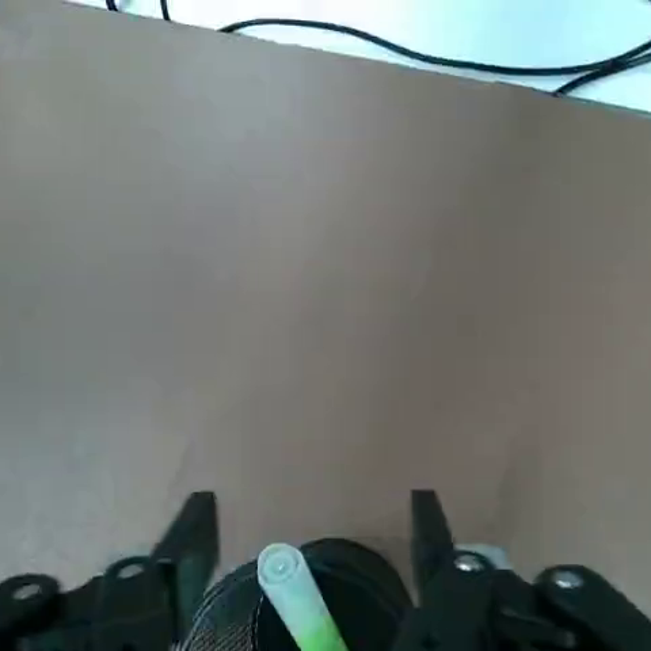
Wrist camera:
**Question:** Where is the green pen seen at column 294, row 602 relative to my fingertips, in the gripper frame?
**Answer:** left by 0.3 inches, down by 1.4 inches and forward by 0.4 inches

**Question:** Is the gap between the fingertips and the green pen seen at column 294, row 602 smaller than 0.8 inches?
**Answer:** no

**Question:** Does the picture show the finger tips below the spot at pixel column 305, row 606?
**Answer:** no

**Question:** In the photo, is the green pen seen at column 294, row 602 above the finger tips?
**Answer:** no

